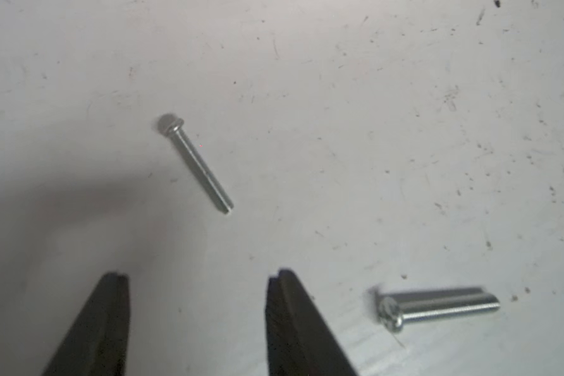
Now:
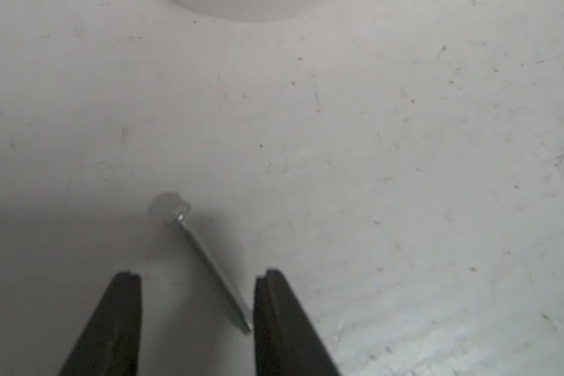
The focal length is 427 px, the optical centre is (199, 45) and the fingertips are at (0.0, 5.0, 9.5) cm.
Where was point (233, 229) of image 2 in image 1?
[215, 141]
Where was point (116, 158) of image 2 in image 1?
[126, 89]
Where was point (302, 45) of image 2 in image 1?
[264, 11]
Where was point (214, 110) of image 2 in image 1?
[200, 55]
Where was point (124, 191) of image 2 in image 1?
[133, 113]
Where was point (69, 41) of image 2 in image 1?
[88, 1]
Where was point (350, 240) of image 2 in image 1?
[301, 150]
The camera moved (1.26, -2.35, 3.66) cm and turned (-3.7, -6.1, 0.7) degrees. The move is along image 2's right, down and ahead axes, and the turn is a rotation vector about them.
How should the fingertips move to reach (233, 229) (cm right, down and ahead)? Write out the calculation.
Same point in image 1: (215, 141)
Lens distortion: small
Without the rotation = (215, 141) rotated by (3.7, 6.1, -0.7) degrees = (261, 113)
Disparity in y = 113 - 229 = -116 px
Pixels from centre = 113 - 45 = 68 px
Depth = (focal length * move down - pixels from centre * move ahead) / disparity = (427 * (-2.35) - 68 * 3.66) / (-116) = (-1003.45 - 248.88) / (-116) = -1252.33 / (-116) = 10.8 cm
Right of the camera ≈ 0.9 cm
Down from the camera ≈ 4.4 cm
Offset = (right, down, depth) - fingertips = (0.9, 4.4, 10.8) - (0.0, 5.0, 9.5) = (0.9, -0.6, 1.3) cm
If I closed now, would that point be between the fingertips? maybe
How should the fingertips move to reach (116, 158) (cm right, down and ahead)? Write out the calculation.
Same point in image 1: (126, 89)
Lens distortion: small
Without the rotation = (126, 89) rotated by (3.7, 6.1, -0.7) degrees = (173, 61)
Disparity in y = 61 - 158 = -97 px
Pixels from centre = 61 - 45 = 16 px
Depth = (focal length * move down - pixels from centre * move ahead) / disparity = (427 * (-2.35) - 16 * 3.66) / (-97) = (-1003.45 - 58.56) / (-97) = -1062.01 / (-97) = 10.9 cm
Right of the camera ≈ -2.1 cm
Down from the camera ≈ 2.7 cm
Offset = (right, down, depth) - fingertips = (-2.1, 2.7, 10.9) - (0.0, 5.0, 9.5) = (-2.1, -2.3, 1.4) cm
If I closed now, would that point be between the fingertips? no
